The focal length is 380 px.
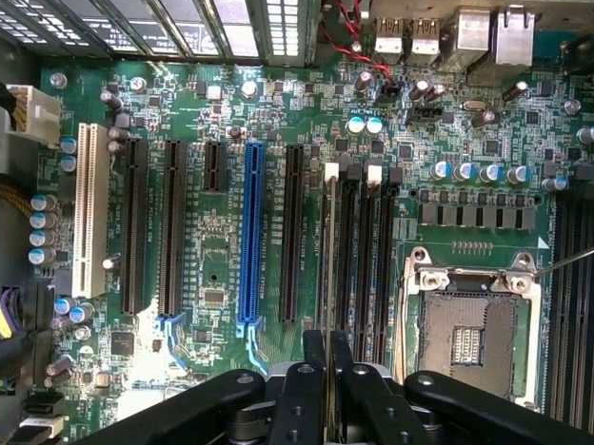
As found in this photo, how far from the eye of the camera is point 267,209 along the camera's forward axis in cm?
19.7

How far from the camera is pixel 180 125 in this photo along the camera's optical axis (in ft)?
0.65

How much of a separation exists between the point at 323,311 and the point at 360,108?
0.354ft

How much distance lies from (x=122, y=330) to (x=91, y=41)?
0.476ft

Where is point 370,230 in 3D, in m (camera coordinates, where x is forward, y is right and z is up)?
(0.194, 0.038, -0.004)

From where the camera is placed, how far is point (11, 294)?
0.17 meters

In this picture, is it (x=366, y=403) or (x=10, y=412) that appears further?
(x=10, y=412)

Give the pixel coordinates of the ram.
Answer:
[328,280]

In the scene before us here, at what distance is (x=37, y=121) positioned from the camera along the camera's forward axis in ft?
0.58

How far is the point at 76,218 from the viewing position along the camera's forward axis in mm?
181

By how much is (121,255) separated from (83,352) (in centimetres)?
5.9

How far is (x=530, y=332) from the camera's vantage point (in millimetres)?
196

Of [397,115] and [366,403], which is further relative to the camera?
[397,115]

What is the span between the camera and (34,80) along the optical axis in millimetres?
194

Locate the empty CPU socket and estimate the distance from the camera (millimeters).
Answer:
(467,338), 195 millimeters

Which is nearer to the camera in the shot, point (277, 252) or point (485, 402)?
point (485, 402)

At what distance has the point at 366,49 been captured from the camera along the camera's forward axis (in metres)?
0.19

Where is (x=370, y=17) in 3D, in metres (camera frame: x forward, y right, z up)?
(0.178, 0.035, 0.098)

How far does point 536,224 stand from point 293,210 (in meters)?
0.13
